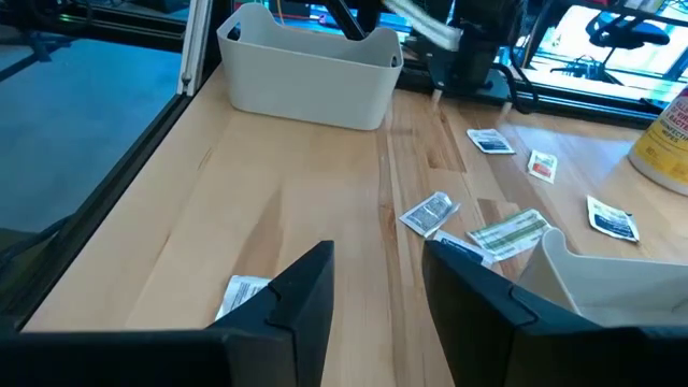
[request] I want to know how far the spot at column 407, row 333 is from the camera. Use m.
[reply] 0.233 m
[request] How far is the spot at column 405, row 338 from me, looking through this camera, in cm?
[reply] 23.0 cm
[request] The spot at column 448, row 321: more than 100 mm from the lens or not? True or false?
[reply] False
